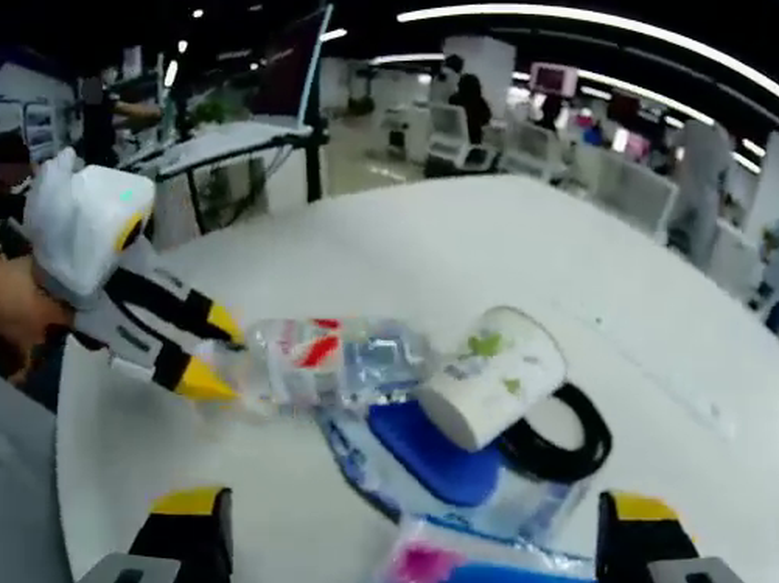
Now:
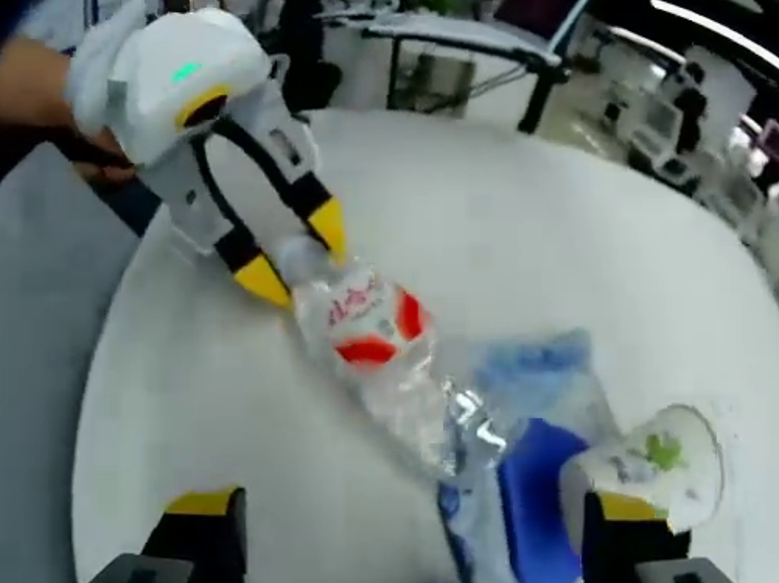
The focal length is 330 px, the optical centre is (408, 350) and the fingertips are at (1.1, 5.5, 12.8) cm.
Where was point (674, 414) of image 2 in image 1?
[489, 316]
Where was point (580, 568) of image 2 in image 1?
[494, 466]
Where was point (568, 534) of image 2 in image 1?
[457, 442]
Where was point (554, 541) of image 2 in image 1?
[451, 456]
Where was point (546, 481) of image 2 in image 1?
[416, 415]
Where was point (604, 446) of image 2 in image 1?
[435, 366]
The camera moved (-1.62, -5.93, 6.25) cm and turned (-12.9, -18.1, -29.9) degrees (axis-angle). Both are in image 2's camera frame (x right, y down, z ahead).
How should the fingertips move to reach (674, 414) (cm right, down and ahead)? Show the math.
Match in image 1: (489, 316)
Lens distortion: too large to triangulate
Depth ≈ 13.7 cm
Right of the camera ≈ 14.7 cm
Down from the camera ≈ 3.5 cm
From the fingertips = (right, down, depth) − fingertips = (14.7, 3.5, 13.7) − (1.1, 5.5, 12.8) = (13.6, -2.0, 0.9) cm
Would the fingertips close on that exact spot? no
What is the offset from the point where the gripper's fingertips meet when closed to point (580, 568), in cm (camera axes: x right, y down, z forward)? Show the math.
Match in image 1: (494, 466)
Lens distortion: too large to triangulate
Depth ≈ 14.5 cm
Right of the camera ≈ 10.2 cm
Down from the camera ≈ 13.0 cm
From the fingertips = (right, down, depth) − fingertips = (10.2, 13.0, 14.5) − (1.1, 5.5, 12.8) = (9.1, 7.5, 1.7) cm
Would the fingertips close on that exact spot? no
